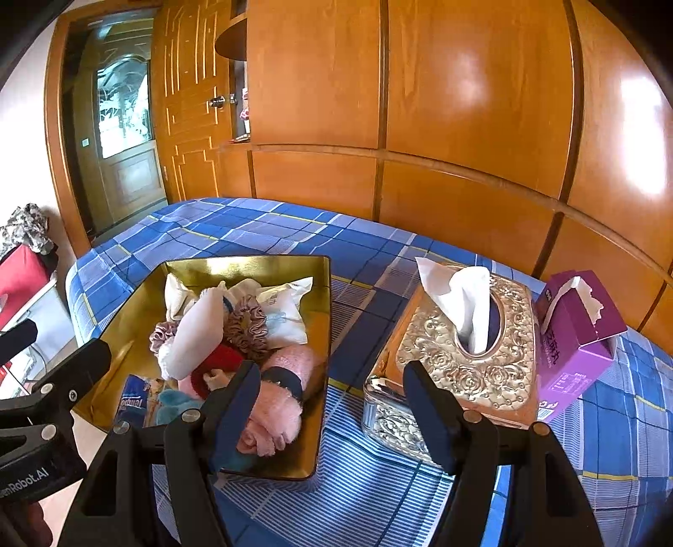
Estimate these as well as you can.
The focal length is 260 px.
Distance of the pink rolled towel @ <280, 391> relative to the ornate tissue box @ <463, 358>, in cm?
Roughly 12.1 centimeters in a straight line.
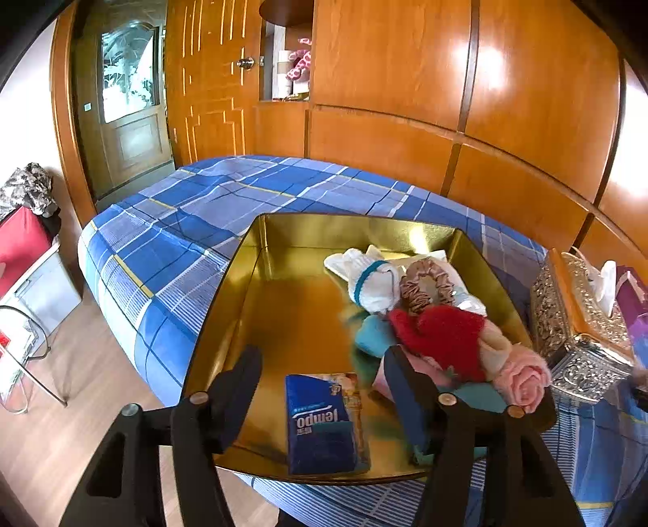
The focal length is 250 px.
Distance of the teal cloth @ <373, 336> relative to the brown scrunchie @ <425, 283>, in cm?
Roughly 7.8 centimeters in a straight line.
